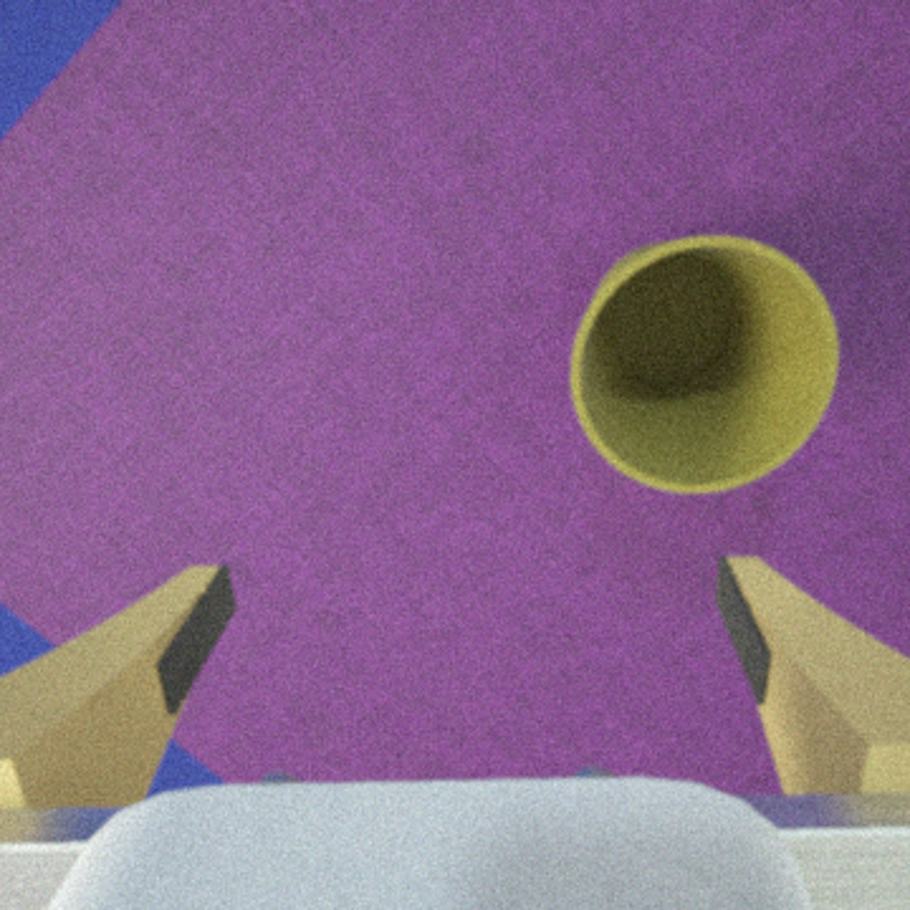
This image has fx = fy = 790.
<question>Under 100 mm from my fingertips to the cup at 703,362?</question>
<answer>no</answer>
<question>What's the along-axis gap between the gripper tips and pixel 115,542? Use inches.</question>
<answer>8 in</answer>
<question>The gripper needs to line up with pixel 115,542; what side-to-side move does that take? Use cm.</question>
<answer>left: 19 cm</answer>
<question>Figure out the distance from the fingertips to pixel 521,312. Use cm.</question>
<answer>20 cm</answer>
